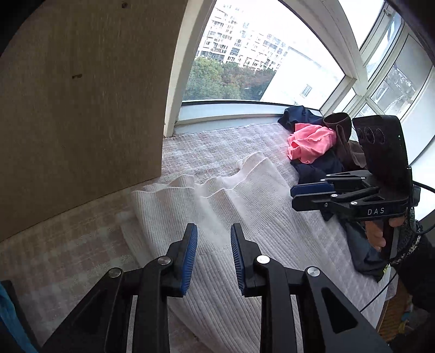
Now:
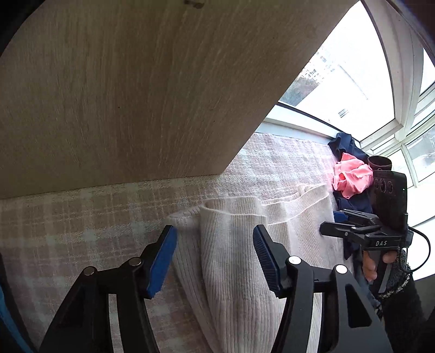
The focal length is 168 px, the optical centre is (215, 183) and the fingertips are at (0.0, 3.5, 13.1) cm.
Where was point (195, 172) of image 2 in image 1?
[136, 180]
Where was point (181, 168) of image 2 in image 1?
[122, 179]
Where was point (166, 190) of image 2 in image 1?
[119, 199]
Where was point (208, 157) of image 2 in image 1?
[137, 166]
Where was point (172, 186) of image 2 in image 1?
[122, 195]
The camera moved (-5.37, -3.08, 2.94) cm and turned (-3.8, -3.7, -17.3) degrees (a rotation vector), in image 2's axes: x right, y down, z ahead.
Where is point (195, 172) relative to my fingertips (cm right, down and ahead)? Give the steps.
Match in image 1: (136, 180)
Lens distortion: too large to triangulate
Estimated depth ≈ 15.4 cm
Right of the camera = (x - centre x) × depth / focal length = (195 - 215) × 15.4 / 168 = -1.8 cm
Down from the camera = (y - centre y) × depth / focal length = (172 - 183) × 15.4 / 168 = -1.0 cm
From the fingertips = (right, down, depth) - fingertips = (-1.8, -1.0, 15.4) - (0.0, 3.5, 13.1) = (-1.8, -4.5, 2.3) cm
Between the fingers? no
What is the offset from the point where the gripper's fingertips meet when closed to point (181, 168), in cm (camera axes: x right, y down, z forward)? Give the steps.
Match in image 1: (122, 179)
Lens distortion: too large to triangulate
Estimated depth ≈ 13.8 cm
Right of the camera = (x - centre x) × depth / focal length = (181 - 215) × 13.8 / 168 = -2.8 cm
Down from the camera = (y - centre y) × depth / focal length = (168 - 183) × 13.8 / 168 = -1.2 cm
From the fingertips = (right, down, depth) - fingertips = (-2.8, -1.2, 13.8) - (0.0, 3.5, 13.1) = (-2.8, -4.7, 0.7) cm
Between the fingers? no
